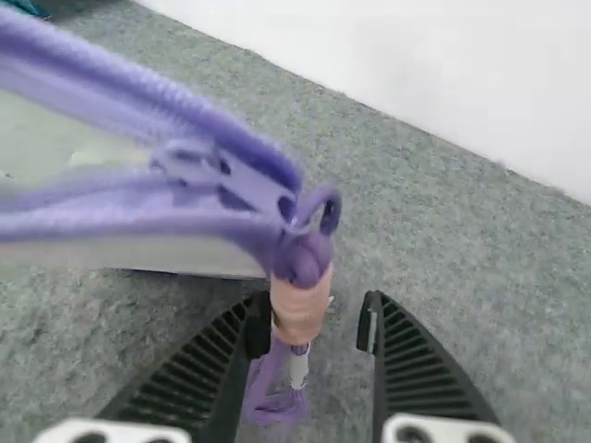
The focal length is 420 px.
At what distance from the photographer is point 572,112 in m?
0.327

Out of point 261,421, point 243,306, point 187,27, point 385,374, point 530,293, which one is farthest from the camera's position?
point 187,27

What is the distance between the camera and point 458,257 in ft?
0.984

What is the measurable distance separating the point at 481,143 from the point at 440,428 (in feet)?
1.175

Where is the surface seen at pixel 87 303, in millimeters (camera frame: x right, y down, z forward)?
(-126, 47, 244)

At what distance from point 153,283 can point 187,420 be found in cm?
19.5

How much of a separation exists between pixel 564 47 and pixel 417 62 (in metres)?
0.110

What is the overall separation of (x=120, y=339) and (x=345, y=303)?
134mm

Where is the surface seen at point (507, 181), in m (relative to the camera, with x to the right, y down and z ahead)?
(0.176, -0.035, 0.361)

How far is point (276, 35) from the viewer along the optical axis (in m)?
0.419

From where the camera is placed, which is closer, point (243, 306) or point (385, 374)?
point (385, 374)

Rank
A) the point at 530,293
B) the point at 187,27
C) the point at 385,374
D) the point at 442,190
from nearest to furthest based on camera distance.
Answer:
1. the point at 385,374
2. the point at 530,293
3. the point at 442,190
4. the point at 187,27

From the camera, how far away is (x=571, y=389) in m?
0.247

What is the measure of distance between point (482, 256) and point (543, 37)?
0.546ft

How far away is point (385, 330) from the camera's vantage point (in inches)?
4.24

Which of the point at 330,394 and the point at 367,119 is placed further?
the point at 367,119

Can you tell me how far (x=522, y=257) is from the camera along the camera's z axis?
1.010ft

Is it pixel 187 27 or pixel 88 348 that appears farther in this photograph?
pixel 187 27

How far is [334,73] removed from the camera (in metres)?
0.412

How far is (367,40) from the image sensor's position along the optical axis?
0.373 meters

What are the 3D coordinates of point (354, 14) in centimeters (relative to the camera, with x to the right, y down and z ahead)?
(4.4, -18.2, 36.5)

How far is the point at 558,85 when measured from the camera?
320 millimetres

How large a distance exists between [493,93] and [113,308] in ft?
1.080
